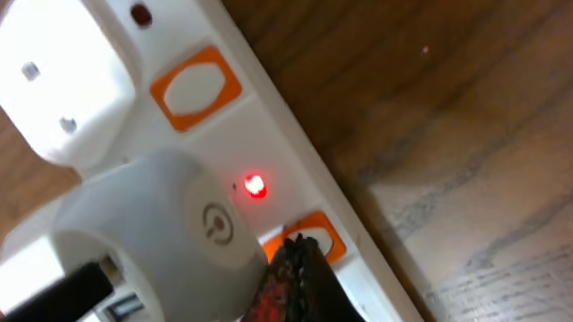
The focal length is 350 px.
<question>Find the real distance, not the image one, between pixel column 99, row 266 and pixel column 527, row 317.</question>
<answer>approx. 4.9 in</answer>
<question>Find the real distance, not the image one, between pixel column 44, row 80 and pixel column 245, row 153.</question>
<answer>approx. 2.5 in</answer>
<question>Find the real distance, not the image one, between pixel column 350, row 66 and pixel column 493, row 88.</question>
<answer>approx. 1.6 in</answer>
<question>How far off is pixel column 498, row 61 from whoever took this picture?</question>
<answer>approx. 3.6 in</answer>
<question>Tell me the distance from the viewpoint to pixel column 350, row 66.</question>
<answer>approx. 4.0 in</answer>
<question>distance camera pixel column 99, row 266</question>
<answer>approx. 2.7 in</answer>
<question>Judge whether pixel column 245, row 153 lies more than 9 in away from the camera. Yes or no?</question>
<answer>no</answer>
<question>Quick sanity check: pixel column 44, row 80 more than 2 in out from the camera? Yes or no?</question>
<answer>yes</answer>
